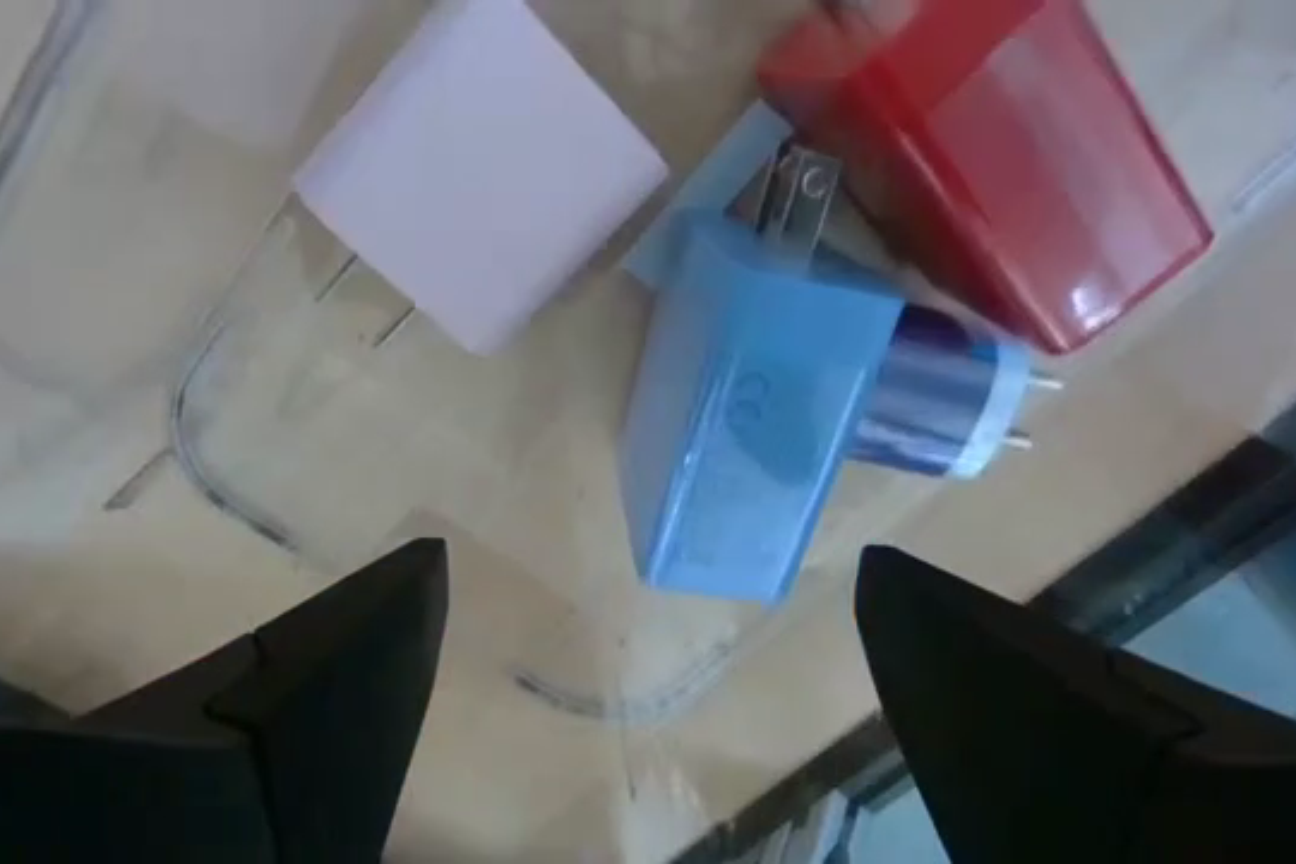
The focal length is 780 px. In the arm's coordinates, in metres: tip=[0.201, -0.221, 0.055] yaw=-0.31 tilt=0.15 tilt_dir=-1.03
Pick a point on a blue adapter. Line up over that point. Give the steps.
Blue adapter: at (738, 433)
Going straight down, the gripper lands at: (591, 402)
Offset right in the image ≈ 0.016 m
Offset up in the image ≈ 0.016 m (measured parallel to the ground, though from here the point appears below the landing spot)
Image right, in the arm's axes = (cos(yaw), sin(yaw)) = (cos(-0.31), sin(-0.31)) = (0.952, -0.305)
Image up, in the arm's axes = (-sin(yaw), cos(yaw)) = (0.305, 0.952)
Move = offset right · image right + offset up · image up = 0.016 · (0.952, -0.305) + 0.016 · (0.305, 0.952) = (0.020, 0.010) m
New position = tip + move = (0.201, -0.221) + (0.020, 0.010) = (0.221, -0.211) m
Length of the move = √(0.020² + 0.010²) = 0.022 m
Lined up before the move (within 0.02 m)? 0.022 ≥ 0.02, so no
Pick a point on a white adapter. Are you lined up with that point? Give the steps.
White adapter: at (478, 169)
Going straight down, the gripper lands at: (591, 402)
Offset right in the image ≈ -0.021 m
Offset up in the image ≈ 0.051 m
Image right, in the arm's axes = (cos(yaw), sin(yaw)) = (cos(-0.31), sin(-0.31)) = (0.952, -0.305)
Image up, in the arm's axes = (-sin(yaw), cos(yaw)) = (0.305, 0.952)
Move = offset right · image right + offset up · image up = -0.021 · (0.952, -0.305) + 0.051 · (0.305, 0.952) = (-0.004, 0.055) m
New position = tip + move = (0.201, -0.221) + (-0.004, 0.055) = (0.197, -0.166) m
Length of the move = √((-0.004)² + 0.055²) = 0.055 m
Lined up (within 0.02 m)? 0.055 ≥ 0.02, so no
